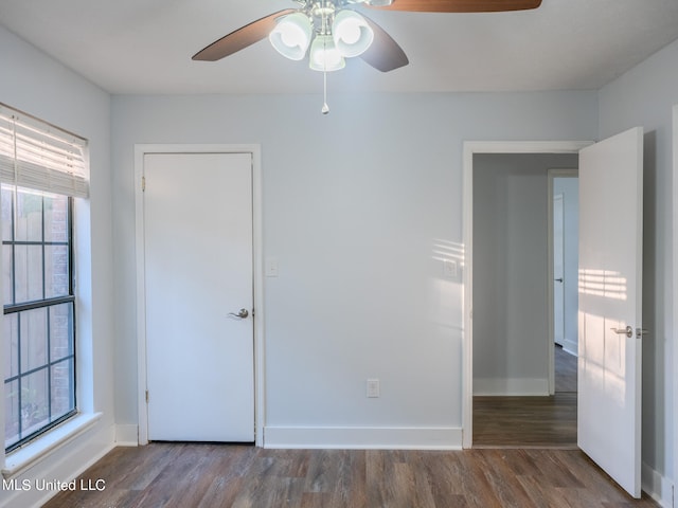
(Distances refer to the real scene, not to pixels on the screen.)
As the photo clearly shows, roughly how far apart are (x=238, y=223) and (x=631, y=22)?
7.83 feet

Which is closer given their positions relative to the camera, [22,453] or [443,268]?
[22,453]

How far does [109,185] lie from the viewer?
9.10 feet

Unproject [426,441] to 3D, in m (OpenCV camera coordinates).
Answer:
(0.59, 1.27, 2.72)

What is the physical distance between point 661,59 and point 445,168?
1.25 m

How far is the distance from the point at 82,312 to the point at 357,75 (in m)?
2.28

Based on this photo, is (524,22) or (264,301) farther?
(264,301)

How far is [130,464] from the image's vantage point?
253 centimetres

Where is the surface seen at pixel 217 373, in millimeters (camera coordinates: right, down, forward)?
(-835, 820, 2764)

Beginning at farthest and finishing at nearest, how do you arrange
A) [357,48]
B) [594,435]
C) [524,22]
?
[594,435] → [524,22] → [357,48]

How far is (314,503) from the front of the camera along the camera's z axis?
83.5 inches

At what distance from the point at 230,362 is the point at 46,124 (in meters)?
1.79

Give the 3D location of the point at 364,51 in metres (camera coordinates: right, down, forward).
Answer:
(0.10, -0.78, 1.55)

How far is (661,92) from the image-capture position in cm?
217

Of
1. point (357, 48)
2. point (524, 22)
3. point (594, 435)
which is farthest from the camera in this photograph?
point (594, 435)

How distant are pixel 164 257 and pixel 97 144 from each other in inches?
33.6

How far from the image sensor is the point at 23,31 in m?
1.95

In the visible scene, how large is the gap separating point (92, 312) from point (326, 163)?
5.93ft

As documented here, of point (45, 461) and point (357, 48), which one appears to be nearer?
point (357, 48)

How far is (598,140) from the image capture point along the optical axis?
2.71 metres

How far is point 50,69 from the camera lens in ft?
7.29

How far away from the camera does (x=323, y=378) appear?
9.05 ft

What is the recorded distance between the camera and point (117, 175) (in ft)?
9.12
